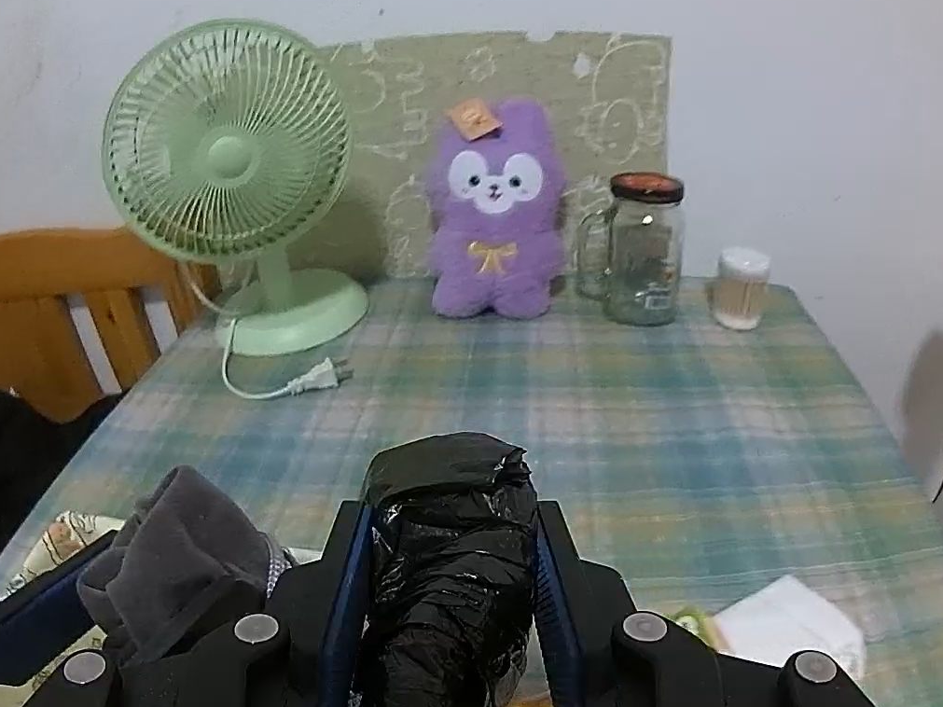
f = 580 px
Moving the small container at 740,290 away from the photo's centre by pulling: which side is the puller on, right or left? Right.
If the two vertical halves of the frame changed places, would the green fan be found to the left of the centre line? No.
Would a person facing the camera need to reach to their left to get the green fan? No.
